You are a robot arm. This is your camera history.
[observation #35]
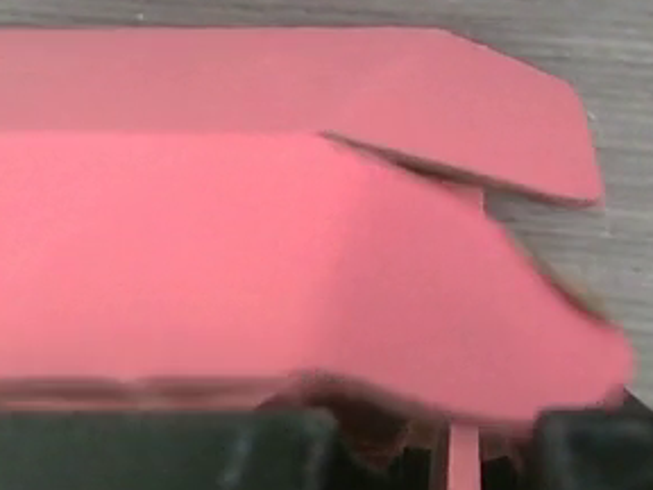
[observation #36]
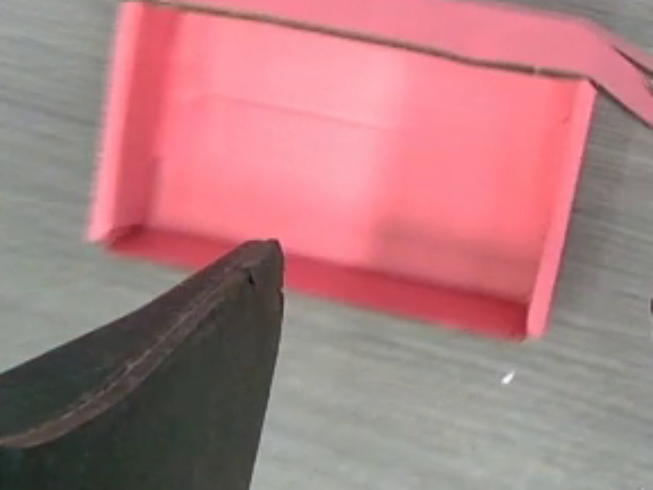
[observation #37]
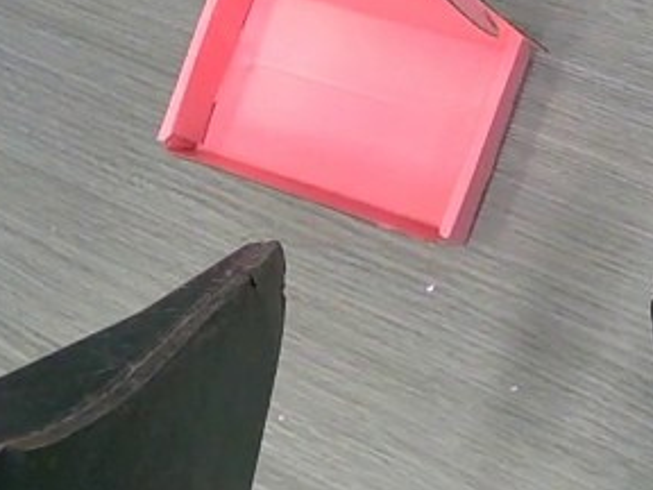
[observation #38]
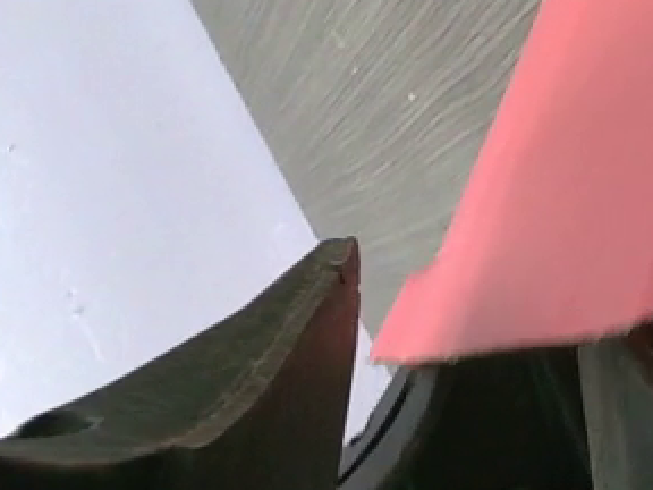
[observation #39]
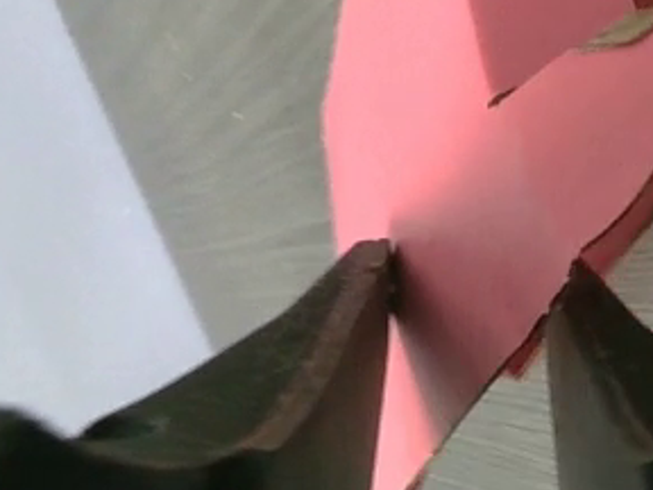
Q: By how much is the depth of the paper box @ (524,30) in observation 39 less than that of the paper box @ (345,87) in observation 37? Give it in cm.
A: 25.5 cm
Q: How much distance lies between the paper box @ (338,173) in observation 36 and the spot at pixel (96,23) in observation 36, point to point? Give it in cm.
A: about 8.7 cm
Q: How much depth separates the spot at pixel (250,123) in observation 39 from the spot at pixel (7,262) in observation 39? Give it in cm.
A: about 30.4 cm
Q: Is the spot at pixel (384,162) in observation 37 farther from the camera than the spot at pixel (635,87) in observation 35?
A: yes
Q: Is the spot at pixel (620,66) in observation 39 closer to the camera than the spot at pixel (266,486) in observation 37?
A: yes
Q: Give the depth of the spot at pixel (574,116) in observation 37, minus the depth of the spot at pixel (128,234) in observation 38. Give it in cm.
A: -36.8 cm
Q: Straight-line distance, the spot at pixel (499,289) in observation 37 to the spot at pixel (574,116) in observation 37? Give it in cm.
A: about 7.2 cm
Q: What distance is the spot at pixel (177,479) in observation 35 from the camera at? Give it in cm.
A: about 3.8 cm
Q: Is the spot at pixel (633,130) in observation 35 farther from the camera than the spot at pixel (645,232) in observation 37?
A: no
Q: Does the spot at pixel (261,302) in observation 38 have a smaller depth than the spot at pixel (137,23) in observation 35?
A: yes
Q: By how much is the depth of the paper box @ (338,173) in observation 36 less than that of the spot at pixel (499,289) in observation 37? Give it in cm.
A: 7.2 cm
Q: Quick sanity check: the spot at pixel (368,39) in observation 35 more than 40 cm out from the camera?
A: no
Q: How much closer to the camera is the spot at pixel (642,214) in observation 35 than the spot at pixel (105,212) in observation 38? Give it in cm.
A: 54.0 cm
